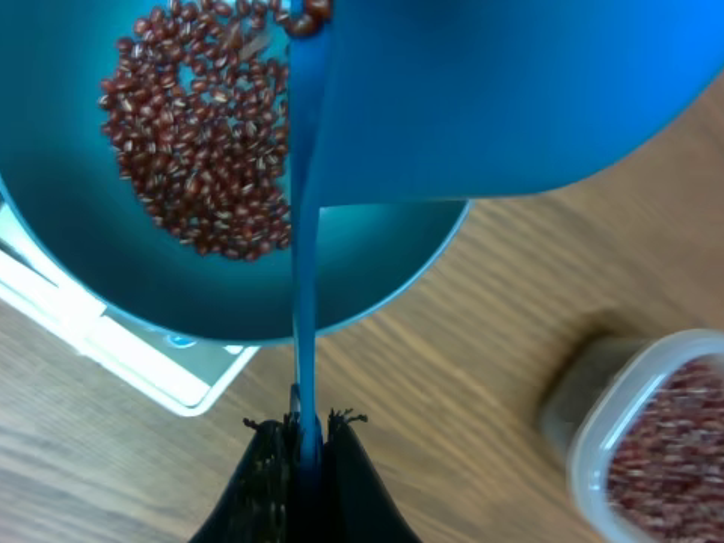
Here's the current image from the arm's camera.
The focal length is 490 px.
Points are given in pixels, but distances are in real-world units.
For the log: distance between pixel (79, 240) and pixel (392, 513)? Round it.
~15 cm

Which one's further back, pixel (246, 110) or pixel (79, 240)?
pixel (246, 110)

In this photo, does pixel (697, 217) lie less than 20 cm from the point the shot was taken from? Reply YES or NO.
NO

